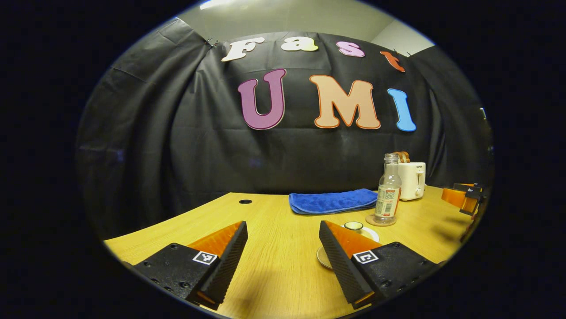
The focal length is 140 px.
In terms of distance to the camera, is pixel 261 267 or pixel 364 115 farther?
pixel 364 115

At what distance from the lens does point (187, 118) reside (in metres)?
0.582

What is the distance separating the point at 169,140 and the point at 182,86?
1.106 feet

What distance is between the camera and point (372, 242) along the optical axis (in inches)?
3.26

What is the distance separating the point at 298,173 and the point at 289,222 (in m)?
0.312

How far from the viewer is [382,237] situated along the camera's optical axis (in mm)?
201

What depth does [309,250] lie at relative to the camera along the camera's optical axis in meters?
0.210

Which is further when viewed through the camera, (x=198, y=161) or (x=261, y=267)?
(x=198, y=161)

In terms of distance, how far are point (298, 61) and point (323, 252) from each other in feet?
2.927

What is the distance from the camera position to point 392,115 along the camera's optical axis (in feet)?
1.759

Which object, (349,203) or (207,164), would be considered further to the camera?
(207,164)

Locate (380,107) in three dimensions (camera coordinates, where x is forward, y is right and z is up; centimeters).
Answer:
(54.3, 50.3, 32.0)

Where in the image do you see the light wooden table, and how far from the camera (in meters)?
(274, 221), 0.356 meters

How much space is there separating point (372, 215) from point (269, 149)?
0.504 m

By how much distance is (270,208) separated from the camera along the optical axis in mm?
460

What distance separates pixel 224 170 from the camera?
2.143 ft

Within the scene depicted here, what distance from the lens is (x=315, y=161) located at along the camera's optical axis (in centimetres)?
61.2

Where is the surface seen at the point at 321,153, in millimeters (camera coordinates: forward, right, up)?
(605, 175, 48)
